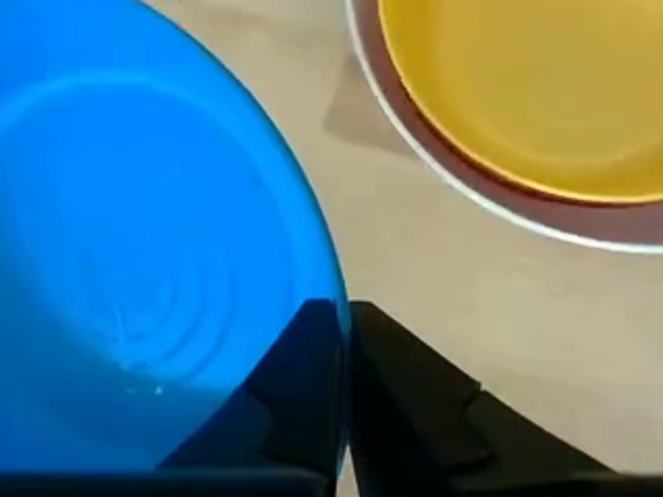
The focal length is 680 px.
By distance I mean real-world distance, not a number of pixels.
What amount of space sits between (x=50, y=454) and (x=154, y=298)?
0.132 feet

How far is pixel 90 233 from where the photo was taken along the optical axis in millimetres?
141

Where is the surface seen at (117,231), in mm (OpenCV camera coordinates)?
(-46, -4, 140)

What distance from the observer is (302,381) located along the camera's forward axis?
76 millimetres

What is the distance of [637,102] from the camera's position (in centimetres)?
21.6

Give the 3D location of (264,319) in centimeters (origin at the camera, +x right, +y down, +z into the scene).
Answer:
(-1.3, 1.4, 13.4)

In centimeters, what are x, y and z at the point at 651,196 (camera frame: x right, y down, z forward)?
(7.7, -1.3, 16.9)

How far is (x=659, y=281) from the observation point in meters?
0.230

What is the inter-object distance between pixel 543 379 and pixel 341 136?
0.361 ft

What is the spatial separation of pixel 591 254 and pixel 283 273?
0.142 m

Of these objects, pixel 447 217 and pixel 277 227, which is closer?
pixel 277 227

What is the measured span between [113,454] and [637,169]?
6.57 inches

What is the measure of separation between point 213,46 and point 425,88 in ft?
0.324

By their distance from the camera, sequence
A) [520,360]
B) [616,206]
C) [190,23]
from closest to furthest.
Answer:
[616,206] → [520,360] → [190,23]

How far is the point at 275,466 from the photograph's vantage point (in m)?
0.059

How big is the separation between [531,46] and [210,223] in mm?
139

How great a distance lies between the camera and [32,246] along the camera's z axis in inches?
5.64

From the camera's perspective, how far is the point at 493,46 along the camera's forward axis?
22.4 cm

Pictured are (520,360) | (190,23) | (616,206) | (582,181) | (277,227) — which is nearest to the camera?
(277,227)

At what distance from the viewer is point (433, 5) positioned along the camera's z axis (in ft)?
0.687

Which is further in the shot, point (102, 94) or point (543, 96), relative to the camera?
point (543, 96)

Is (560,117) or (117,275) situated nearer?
(117,275)

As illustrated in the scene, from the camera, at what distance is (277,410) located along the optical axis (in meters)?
0.069
